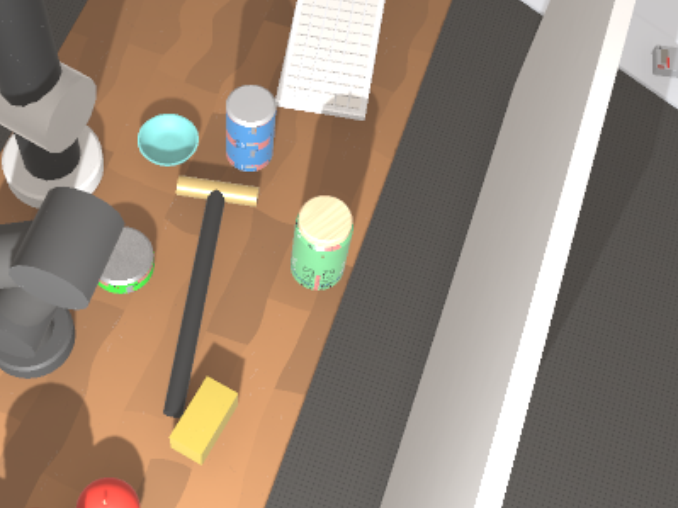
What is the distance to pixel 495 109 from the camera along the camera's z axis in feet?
8.65

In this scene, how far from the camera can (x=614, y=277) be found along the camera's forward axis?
246.1 cm

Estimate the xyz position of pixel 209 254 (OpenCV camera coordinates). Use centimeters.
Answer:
(-16.9, 0.0, 137.2)

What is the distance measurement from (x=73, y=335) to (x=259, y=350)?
0.24 m

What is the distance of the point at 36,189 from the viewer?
137.6cm

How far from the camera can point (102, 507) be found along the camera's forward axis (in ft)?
3.84

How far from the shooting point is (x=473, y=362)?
1.29 m

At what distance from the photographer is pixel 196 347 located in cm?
132.3

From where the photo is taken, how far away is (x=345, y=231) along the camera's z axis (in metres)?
1.27

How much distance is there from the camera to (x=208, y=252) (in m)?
1.37

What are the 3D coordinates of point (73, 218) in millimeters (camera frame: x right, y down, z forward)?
(-255, -34, 998)

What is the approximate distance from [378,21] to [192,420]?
0.68 meters

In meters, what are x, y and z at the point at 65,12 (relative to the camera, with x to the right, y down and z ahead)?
(-0.702, -0.621, 2.651)

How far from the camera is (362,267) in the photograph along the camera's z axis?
2.41 meters
